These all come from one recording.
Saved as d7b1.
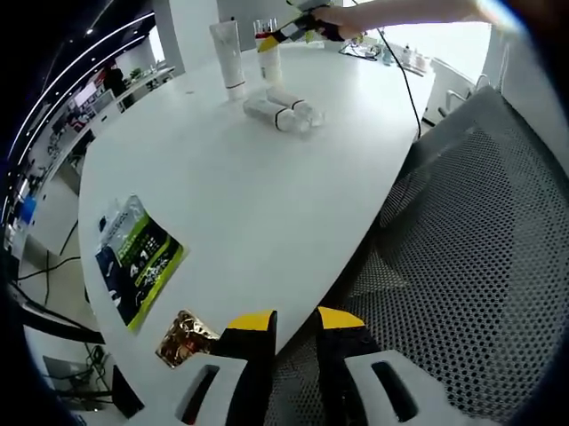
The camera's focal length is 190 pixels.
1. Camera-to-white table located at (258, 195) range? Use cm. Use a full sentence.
The white table located at (258, 195) has a depth from the camera of 18.6 cm.
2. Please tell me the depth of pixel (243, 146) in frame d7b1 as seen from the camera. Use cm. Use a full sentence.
The range from the camera to pixel (243, 146) in frame d7b1 is 22.8 cm.
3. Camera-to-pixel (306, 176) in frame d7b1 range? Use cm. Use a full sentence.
Measured from the camera, pixel (306, 176) in frame d7b1 is 19.7 cm away.
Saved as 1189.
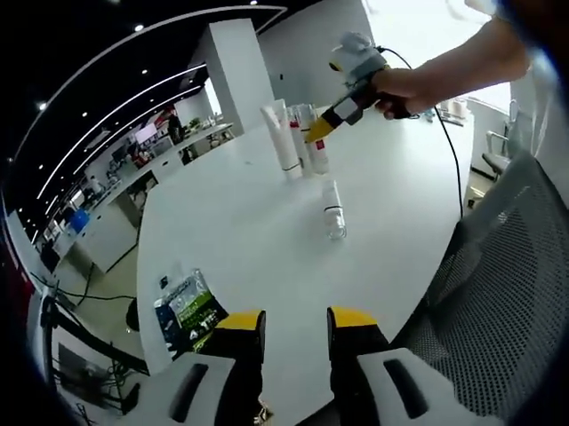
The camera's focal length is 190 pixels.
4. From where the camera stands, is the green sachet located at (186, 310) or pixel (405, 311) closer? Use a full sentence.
Out of the green sachet located at (186, 310) and pixel (405, 311), closest to the camera is pixel (405, 311).
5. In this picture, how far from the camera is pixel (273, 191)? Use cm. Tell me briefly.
Pixel (273, 191) appears at a camera distance of 40.7 cm.
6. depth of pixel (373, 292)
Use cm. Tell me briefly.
The z-distance from the camera to pixel (373, 292) is 19.1 cm.
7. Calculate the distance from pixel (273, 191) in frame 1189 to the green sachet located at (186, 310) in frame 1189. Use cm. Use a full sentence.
Pixel (273, 191) in frame 1189 and the green sachet located at (186, 310) in frame 1189 sit about 29.4 cm from each other.
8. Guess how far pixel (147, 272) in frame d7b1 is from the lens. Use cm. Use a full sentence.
Looking through the camera, pixel (147, 272) in frame d7b1 is about 14.6 cm away.
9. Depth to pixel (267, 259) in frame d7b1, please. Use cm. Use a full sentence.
Pixel (267, 259) in frame d7b1 appears at a camera distance of 15.4 cm.
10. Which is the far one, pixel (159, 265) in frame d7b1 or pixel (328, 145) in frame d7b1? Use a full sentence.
Given pixel (159, 265) in frame d7b1 and pixel (328, 145) in frame d7b1, the farther one from the lens is pixel (328, 145) in frame d7b1.
